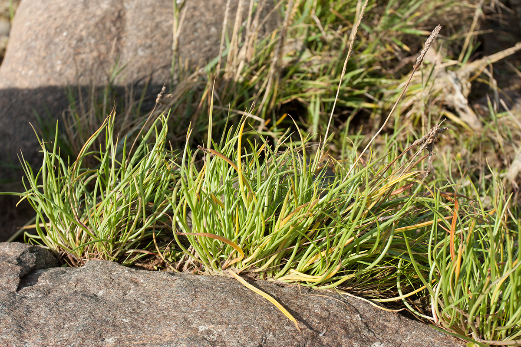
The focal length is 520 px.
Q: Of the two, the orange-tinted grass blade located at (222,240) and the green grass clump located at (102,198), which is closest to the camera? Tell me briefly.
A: The orange-tinted grass blade, it seems.
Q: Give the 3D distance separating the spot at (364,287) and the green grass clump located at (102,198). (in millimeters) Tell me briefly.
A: About 215 mm apart.
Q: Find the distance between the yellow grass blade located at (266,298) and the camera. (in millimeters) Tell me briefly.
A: Around 355 mm.
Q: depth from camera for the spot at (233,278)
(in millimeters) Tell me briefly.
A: About 392 mm from the camera.
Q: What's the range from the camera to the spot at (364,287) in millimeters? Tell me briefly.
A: About 402 mm from the camera.
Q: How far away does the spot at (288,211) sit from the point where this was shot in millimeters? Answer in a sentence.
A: I'd estimate 383 mm.
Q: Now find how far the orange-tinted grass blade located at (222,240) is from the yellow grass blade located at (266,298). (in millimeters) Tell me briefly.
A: roughly 50 mm
